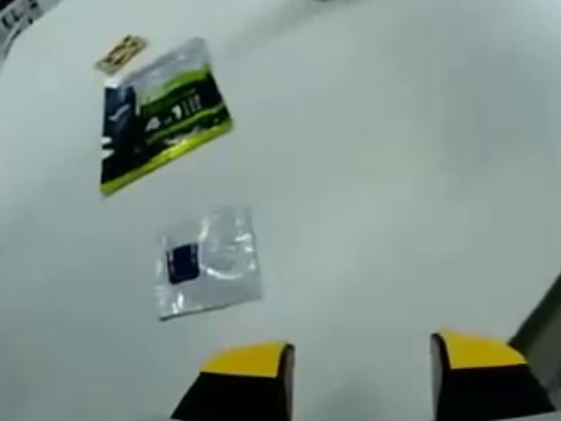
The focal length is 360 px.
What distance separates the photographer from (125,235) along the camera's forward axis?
22.8cm

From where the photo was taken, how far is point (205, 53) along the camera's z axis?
1.049 feet

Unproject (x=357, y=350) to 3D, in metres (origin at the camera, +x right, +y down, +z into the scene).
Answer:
(0.033, 0.066, 0.156)

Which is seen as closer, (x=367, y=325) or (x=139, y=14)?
(x=367, y=325)

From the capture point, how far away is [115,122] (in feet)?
0.973

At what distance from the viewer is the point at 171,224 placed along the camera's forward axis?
22.3 cm

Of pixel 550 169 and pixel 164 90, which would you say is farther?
pixel 164 90

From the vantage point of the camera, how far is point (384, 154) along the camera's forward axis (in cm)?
20.7

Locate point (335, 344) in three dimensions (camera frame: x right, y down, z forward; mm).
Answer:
(23, 63, 160)

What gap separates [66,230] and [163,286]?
115 millimetres

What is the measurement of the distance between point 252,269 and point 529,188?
16.3cm

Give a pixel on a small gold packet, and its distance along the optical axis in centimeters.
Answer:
[119,56], 38.0 centimeters

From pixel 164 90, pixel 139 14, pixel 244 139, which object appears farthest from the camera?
pixel 139 14

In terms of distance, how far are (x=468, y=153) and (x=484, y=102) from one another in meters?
0.050

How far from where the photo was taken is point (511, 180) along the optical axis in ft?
0.573

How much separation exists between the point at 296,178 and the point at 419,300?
3.97 inches

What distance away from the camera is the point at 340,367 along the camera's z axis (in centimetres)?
15.4

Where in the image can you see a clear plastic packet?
(208, 264)

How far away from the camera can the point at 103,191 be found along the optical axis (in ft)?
0.843
